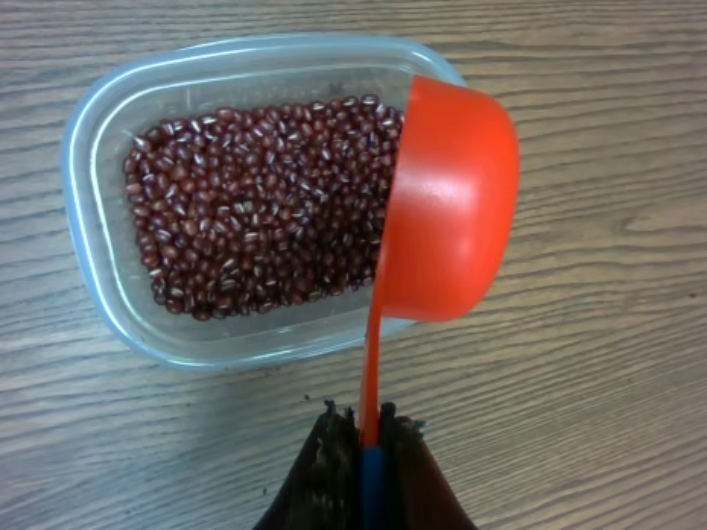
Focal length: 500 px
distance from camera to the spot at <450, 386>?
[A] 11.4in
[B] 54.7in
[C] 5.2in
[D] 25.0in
A
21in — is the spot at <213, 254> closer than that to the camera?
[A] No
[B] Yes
B
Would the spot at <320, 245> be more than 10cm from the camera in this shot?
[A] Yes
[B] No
A
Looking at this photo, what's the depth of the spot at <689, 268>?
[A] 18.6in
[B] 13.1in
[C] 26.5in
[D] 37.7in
B
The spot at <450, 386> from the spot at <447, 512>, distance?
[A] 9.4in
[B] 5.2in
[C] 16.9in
A
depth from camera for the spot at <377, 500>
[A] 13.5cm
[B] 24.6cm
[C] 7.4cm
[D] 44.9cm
C
